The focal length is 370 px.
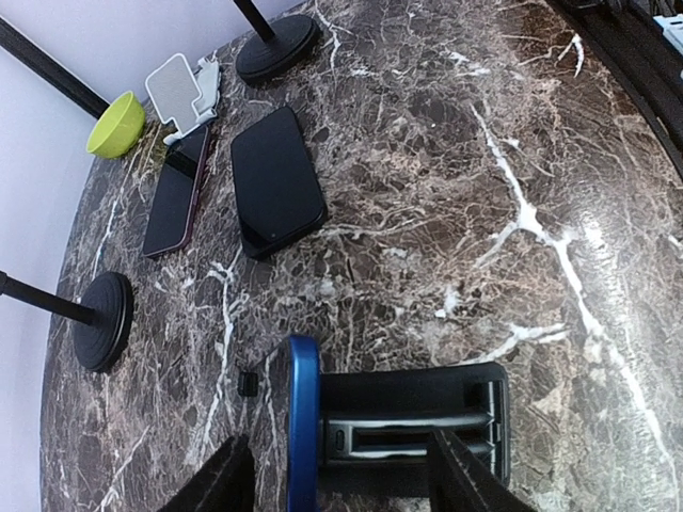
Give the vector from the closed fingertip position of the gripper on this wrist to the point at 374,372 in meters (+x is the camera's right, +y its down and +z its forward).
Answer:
(0.021, 0.011, 0.106)

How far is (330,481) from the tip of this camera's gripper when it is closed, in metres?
0.116

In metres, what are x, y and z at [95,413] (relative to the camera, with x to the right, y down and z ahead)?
(-0.248, 0.163, 0.303)

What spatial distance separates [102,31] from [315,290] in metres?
0.624

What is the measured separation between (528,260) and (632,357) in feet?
0.264

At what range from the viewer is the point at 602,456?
12.8cm

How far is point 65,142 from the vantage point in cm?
53.5

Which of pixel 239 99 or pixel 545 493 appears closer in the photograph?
pixel 545 493

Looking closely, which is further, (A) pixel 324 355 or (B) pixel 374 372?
(A) pixel 324 355

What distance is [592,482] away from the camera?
0.411 feet

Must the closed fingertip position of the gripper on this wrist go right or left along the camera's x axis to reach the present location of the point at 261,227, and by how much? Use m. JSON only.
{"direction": "left", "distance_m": 0.056}

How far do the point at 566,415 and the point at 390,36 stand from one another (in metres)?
0.343

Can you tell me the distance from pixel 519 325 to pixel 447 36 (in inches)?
10.07

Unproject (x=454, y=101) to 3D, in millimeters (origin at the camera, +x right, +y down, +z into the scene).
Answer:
(91, -116, 247)

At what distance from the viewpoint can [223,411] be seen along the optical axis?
236 mm

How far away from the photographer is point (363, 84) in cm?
29.7

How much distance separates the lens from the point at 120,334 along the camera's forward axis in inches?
12.16

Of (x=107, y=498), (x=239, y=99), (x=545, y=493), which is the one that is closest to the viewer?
(x=545, y=493)

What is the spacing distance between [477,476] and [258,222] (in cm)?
24.2

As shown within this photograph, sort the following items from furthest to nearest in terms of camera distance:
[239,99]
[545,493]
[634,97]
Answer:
[239,99], [634,97], [545,493]

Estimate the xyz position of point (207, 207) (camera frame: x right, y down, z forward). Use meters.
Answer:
(-0.117, -0.047, 0.328)

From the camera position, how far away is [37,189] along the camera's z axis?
47.1 centimetres

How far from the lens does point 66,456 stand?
1.004 feet

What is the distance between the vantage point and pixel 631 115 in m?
0.178

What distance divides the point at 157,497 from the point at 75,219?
464mm

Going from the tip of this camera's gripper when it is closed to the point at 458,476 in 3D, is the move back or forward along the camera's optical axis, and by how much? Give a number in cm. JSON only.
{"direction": "back", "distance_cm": 2.7}

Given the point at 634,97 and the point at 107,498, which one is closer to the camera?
the point at 634,97
